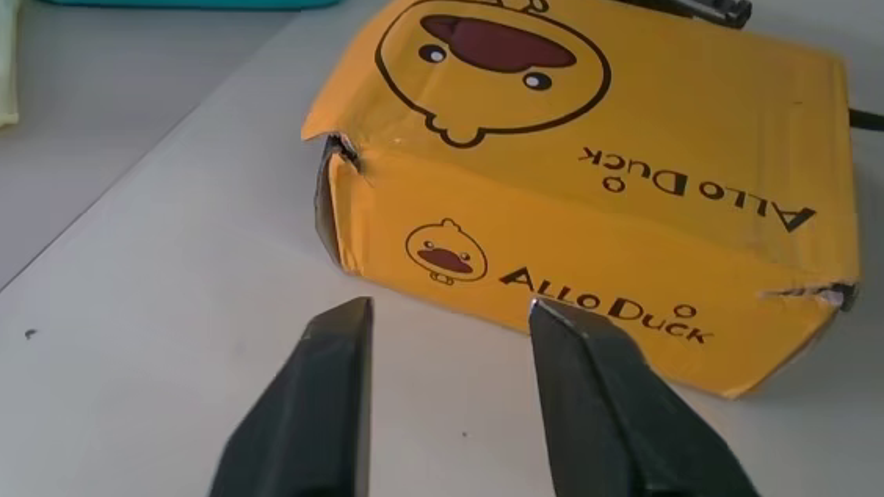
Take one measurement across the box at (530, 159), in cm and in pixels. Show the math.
Real span ≈ 18.7 cm
Edges: (315, 102), (856, 245)
Apparent span = √((856 - 315)² + (245 - 102)²) = 560 px
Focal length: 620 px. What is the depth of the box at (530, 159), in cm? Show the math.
Depth = focal length × real span / apparent span = 620 × 18.7 / 560 = 20.7 cm
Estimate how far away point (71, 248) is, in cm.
26.4
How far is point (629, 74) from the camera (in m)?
0.238
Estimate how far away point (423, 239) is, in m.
0.227
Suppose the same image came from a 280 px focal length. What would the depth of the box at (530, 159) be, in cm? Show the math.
Depth = focal length × real span / apparent span = 280 × 18.7 / 560 = 9.3 cm
